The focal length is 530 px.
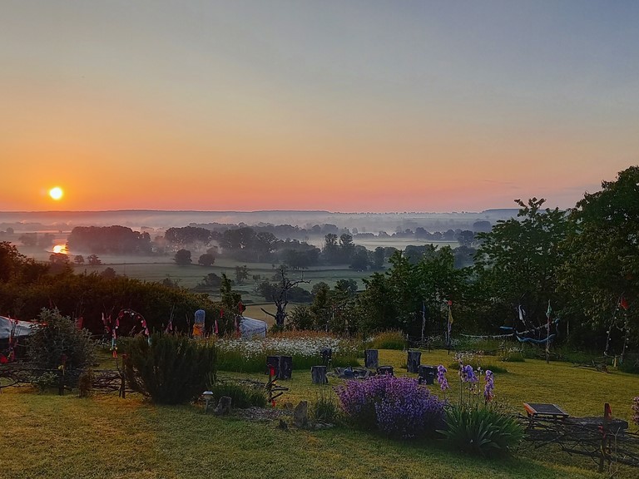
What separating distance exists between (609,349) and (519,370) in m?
8.70

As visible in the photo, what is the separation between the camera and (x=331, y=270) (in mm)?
67816

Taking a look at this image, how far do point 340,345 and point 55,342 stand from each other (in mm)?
9416

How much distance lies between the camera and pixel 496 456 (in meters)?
7.16

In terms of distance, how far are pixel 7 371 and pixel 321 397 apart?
7135 mm

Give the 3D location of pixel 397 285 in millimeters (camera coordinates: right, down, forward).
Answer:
(4015, 2383, 26974)

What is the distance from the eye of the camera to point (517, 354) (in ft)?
61.5

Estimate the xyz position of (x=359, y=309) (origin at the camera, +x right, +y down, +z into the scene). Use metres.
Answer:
(2.16, 3.74, 27.96)

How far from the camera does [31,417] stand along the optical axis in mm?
8109

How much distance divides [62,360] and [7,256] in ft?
72.0

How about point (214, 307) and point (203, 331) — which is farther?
point (214, 307)

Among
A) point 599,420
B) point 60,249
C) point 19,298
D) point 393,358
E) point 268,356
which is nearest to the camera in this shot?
point 599,420

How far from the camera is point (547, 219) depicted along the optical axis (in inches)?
1112

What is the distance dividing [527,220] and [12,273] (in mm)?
28013

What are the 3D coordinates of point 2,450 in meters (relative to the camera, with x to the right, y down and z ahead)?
(-3.87, 2.58, 6.64)

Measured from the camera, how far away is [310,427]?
26.4 ft

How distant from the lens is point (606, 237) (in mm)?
19471

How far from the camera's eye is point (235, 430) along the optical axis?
306 inches

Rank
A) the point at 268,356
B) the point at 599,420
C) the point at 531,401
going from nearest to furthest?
the point at 599,420
the point at 531,401
the point at 268,356

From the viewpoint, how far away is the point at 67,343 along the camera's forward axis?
39.1 ft

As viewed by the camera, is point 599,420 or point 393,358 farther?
point 393,358

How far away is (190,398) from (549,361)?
45.9ft

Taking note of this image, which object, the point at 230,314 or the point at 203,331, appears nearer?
the point at 203,331
